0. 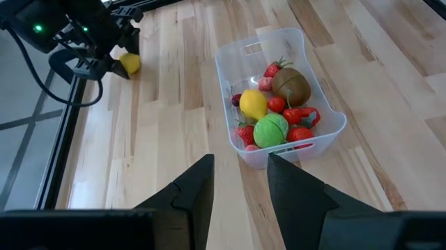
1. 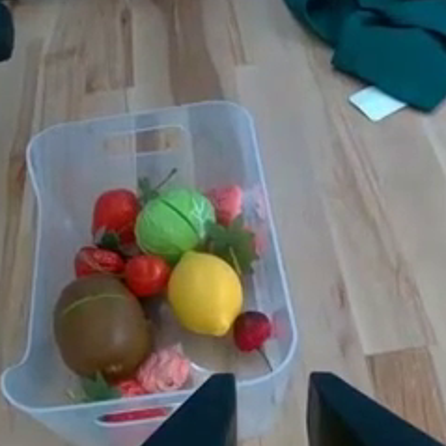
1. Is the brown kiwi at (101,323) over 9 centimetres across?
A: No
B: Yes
A
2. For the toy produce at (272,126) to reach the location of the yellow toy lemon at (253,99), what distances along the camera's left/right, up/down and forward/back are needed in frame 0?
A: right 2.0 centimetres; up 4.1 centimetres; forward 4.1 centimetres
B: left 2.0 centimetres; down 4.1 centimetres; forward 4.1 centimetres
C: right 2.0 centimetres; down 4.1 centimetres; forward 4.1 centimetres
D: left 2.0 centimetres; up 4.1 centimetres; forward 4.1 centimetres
D
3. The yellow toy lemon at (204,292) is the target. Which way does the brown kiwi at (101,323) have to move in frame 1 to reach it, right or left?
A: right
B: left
A
